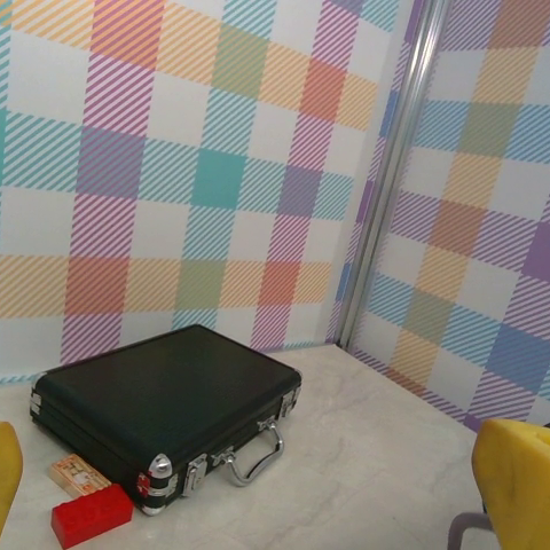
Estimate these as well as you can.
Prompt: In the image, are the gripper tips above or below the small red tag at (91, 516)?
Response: above

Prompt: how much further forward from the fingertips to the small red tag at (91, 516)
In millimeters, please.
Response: 192 mm

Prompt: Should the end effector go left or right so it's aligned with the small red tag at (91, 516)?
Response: left

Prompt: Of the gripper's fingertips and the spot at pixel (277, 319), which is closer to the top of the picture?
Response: the spot at pixel (277, 319)

